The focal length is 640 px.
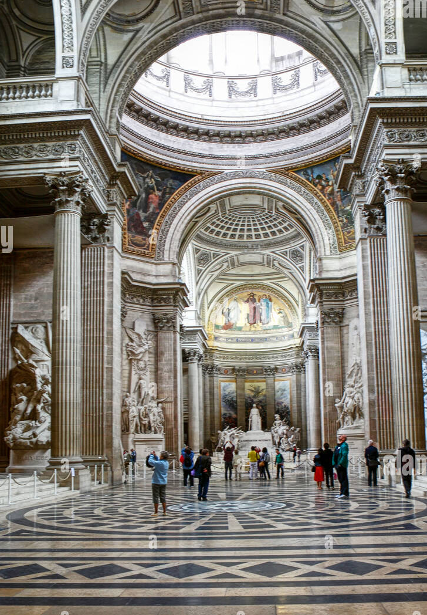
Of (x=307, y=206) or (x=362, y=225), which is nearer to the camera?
(x=362, y=225)

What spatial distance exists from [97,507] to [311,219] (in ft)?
83.2

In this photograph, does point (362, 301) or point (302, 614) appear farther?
point (362, 301)

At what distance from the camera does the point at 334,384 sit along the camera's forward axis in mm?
30993

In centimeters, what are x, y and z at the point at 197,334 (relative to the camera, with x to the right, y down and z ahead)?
(-111, 197, 4605)

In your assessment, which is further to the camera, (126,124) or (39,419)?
(126,124)

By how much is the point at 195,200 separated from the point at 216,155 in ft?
9.45

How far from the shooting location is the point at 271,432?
145 feet

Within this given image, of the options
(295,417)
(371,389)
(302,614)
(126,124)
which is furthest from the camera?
(295,417)

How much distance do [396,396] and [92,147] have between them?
10.5 meters

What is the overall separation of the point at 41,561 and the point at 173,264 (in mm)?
28860

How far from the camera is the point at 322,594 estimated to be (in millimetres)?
4834

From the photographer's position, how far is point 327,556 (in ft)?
21.0

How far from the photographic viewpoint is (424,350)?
1738 cm

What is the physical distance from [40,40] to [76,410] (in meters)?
11.9

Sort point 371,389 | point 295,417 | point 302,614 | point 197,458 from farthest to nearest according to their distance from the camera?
point 295,417 > point 371,389 > point 197,458 > point 302,614

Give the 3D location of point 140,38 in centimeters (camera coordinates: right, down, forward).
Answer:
(-234, -864, 2123)

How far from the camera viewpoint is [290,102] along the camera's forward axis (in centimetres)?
3751

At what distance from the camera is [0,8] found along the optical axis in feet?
63.6

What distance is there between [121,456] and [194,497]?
5427 millimetres

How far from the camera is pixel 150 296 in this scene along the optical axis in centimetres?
3422

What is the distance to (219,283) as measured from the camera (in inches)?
2132

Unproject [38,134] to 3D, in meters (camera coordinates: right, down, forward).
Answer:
(-4.50, -4.45, 16.97)
